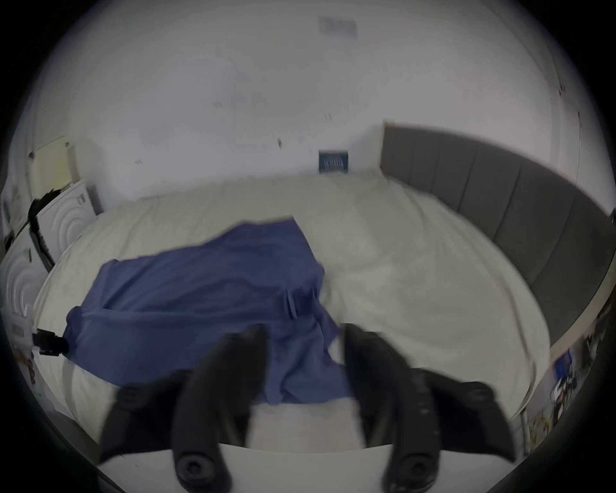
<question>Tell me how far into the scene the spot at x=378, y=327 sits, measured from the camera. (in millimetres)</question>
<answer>232</answer>
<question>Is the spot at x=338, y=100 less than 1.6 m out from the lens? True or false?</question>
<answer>True</answer>
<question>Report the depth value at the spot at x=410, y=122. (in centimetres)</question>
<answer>85.8</answer>
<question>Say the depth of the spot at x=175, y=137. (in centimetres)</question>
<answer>75.5</answer>
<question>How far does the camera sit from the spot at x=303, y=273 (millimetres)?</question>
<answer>300</answer>
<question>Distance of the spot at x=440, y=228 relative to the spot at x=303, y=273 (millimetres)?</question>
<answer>386</answer>
